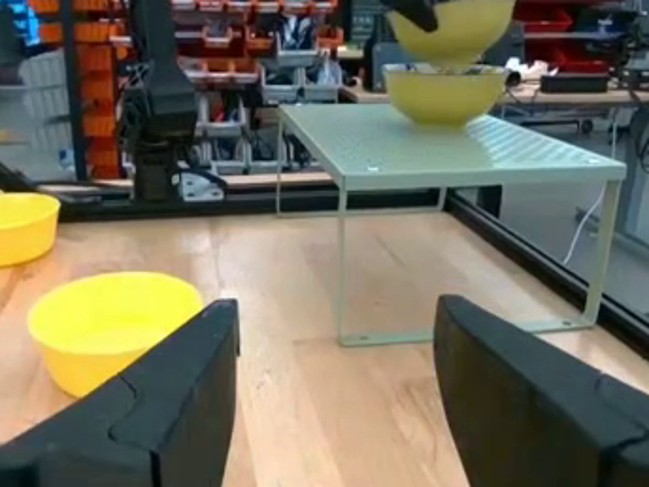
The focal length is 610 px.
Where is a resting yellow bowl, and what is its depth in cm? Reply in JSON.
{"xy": [440, 97], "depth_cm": 53.9}
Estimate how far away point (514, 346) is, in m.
0.08
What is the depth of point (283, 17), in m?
2.24
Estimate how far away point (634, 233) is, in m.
2.99
